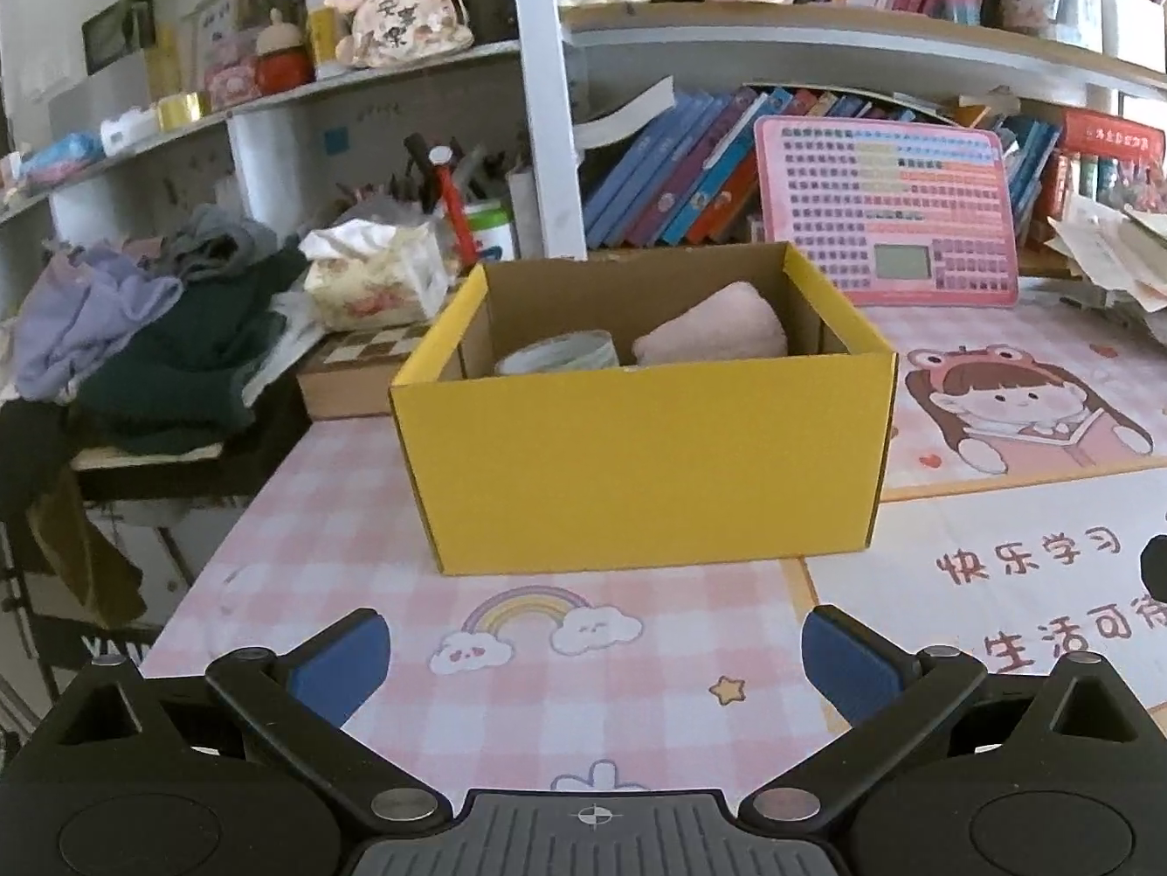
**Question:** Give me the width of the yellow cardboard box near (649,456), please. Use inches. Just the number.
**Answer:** 9.4

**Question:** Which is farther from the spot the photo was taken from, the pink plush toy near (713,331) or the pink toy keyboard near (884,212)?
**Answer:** pink toy keyboard

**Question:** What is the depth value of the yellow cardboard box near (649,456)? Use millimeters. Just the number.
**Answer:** 310

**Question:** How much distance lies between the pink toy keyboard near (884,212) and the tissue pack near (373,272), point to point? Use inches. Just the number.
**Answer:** 21.3

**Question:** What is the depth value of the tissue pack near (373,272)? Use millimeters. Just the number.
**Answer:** 543

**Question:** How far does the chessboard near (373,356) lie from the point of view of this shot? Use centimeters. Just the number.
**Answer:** 52.4

